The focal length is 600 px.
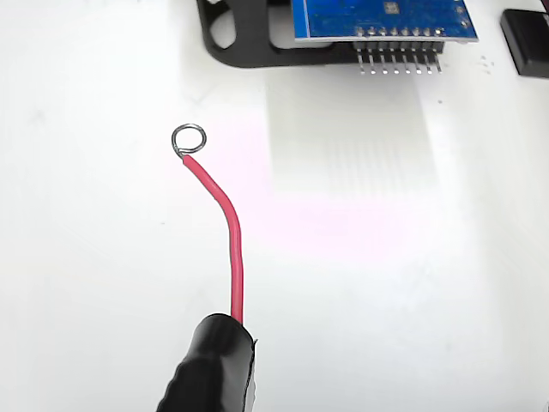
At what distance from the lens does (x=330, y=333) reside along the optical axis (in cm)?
27.7

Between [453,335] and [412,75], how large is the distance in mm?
160

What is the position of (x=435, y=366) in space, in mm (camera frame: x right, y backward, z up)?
(69, -267, -76)

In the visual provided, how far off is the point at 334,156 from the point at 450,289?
9.6 centimetres

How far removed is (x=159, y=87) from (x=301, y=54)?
0.292ft

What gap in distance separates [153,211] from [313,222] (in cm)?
8.5

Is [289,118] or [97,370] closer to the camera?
[97,370]

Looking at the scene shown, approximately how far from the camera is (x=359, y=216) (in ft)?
1.000

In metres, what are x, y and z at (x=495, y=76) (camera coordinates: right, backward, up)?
(0.130, -0.346, 0.083)

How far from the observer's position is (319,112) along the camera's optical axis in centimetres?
33.6

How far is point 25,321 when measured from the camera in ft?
0.927

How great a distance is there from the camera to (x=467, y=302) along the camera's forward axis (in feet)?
0.921

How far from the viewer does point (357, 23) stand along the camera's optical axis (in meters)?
0.263

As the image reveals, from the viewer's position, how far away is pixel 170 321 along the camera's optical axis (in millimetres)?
282

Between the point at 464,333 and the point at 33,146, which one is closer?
the point at 464,333

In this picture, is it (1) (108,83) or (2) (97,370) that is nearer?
(2) (97,370)

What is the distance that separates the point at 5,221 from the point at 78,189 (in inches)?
2.02

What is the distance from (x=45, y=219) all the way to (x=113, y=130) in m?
0.068

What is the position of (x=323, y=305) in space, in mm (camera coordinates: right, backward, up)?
(16, -284, -47)

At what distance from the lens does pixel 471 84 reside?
1.127 ft

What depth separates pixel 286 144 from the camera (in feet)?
1.072
